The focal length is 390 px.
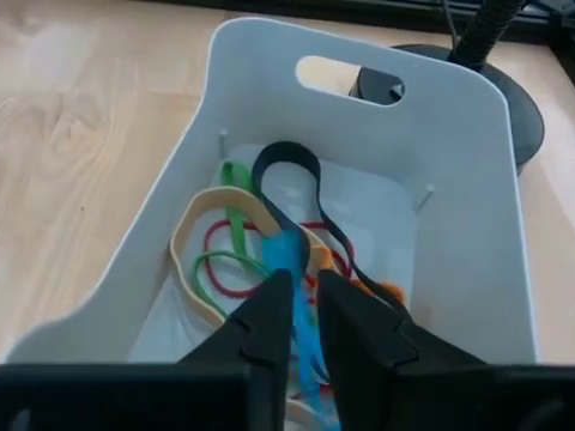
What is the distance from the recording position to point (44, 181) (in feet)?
0.70

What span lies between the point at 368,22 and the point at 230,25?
213 mm

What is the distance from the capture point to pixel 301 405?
0.16 m

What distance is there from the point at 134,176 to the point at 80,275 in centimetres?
6.7

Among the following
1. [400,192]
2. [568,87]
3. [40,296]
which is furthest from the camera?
[568,87]

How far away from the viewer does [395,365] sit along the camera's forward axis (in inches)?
2.31

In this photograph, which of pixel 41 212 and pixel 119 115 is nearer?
pixel 41 212

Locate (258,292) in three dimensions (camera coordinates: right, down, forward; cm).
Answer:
(-0.7, 1.8, 8.8)

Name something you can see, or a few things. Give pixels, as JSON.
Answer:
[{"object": "blue rubber band", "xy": [286, 259]}]

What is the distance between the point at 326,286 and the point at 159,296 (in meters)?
0.12

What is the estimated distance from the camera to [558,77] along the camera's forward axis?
34.5cm

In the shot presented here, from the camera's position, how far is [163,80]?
0.28 meters

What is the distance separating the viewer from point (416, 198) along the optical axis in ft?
0.77

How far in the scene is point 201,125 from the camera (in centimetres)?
18.6

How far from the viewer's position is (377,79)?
0.779 ft

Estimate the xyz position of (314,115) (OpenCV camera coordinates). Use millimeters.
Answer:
(15, -57, 221)

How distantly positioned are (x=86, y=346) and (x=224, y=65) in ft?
0.46

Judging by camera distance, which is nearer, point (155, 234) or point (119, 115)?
point (155, 234)
